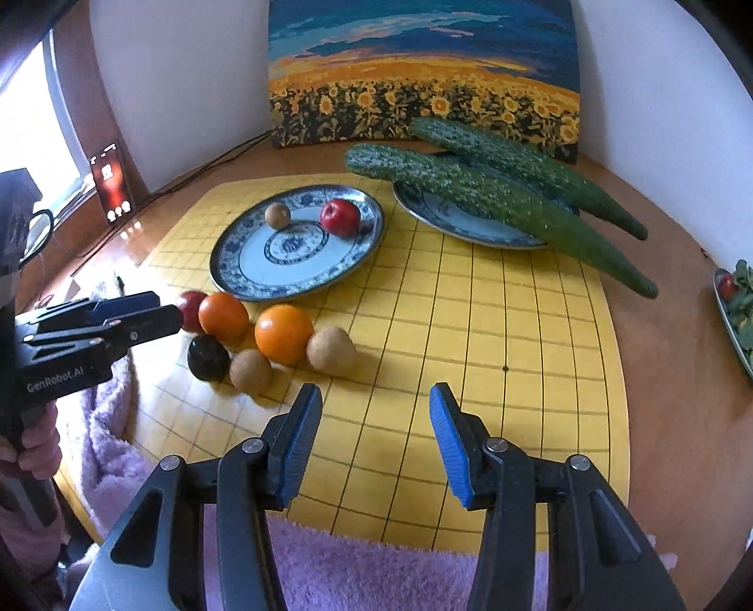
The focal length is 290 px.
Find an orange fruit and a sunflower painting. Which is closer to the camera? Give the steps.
Orange fruit: pixel (283, 329), depth ≈ 14.7 cm
Sunflower painting: pixel (356, 68), depth ≈ 31.4 cm
Comparison: 14.7 < 31.4
Answer: orange fruit
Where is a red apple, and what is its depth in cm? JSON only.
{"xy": [341, 215], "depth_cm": 20.6}
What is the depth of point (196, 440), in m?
0.139
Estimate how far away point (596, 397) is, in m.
0.132
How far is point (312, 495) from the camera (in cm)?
12.1
